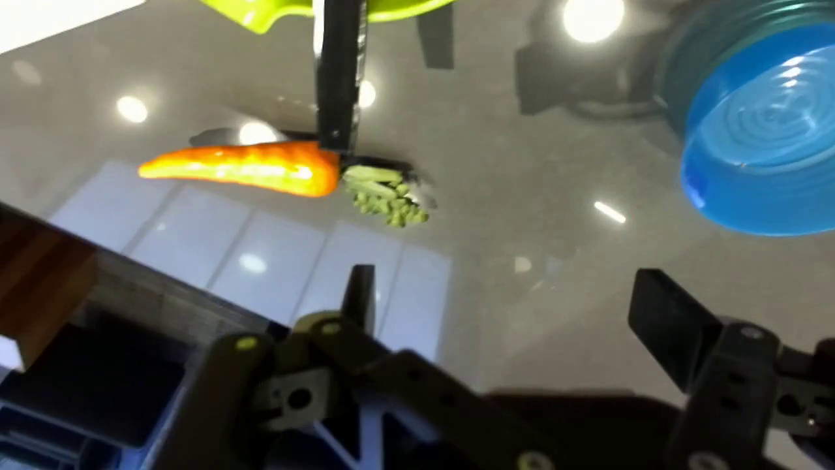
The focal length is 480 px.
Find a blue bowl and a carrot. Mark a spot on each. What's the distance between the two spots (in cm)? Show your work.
Blue bowl: at (720, 196), depth ≈ 29.0 cm
Carrot: at (241, 166), depth ≈ 33.1 cm
Gap across the image ≈ 30.6 cm
Depth gap = 33.1 − 29.0 = 4.1 cm
Distance = √(gap across the image² + depth gap²) = √(30.6² + 4.1²) = 30.9 cm
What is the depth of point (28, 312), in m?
2.054
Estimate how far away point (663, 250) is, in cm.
37.9
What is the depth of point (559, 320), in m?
0.474
